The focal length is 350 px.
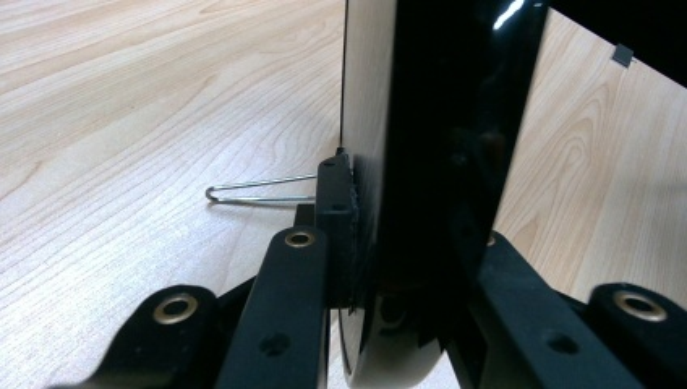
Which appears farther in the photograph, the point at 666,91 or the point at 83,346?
the point at 666,91

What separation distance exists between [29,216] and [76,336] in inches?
2.60

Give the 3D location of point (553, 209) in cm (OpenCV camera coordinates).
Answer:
(15.2, 1.1, 25.3)

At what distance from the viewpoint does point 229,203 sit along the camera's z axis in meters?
0.197

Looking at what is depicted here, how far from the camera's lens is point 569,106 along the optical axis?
331mm

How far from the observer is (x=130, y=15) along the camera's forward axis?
25.7 centimetres

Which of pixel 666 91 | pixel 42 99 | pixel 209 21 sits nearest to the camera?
pixel 42 99

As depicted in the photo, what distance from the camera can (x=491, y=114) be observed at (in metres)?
0.048

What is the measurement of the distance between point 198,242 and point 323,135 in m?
0.107

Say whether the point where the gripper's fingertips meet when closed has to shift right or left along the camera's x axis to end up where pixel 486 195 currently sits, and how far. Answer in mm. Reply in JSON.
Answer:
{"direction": "right", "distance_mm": 17}

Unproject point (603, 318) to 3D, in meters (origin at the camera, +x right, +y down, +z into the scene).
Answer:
(0.045, 0.021, 0.060)

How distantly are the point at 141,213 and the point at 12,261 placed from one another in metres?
0.055

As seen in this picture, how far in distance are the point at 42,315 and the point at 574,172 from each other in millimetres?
348

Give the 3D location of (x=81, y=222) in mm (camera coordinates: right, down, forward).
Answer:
(-129, 14, 173)

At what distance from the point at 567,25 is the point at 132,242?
0.508 metres

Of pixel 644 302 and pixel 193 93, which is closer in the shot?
pixel 644 302

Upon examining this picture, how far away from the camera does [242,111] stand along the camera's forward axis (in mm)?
234

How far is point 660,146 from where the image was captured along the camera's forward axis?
1.086 ft

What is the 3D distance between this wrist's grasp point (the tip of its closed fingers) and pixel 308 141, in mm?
133

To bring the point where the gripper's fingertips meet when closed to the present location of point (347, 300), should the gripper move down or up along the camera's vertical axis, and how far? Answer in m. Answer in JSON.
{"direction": "down", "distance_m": 0.030}

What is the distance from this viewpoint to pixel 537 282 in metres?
0.067

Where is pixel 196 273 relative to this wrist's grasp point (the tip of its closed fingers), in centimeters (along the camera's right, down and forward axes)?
(-7.7, 4.3, 6.6)

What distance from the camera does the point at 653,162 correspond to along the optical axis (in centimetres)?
31.4

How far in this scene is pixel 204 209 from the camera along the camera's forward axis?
0.192m

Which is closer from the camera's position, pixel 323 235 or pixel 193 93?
pixel 323 235

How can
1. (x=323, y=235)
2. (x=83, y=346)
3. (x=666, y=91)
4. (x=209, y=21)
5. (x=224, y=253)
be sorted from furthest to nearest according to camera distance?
1. (x=666, y=91)
2. (x=209, y=21)
3. (x=224, y=253)
4. (x=83, y=346)
5. (x=323, y=235)

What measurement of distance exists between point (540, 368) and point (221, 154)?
199 mm
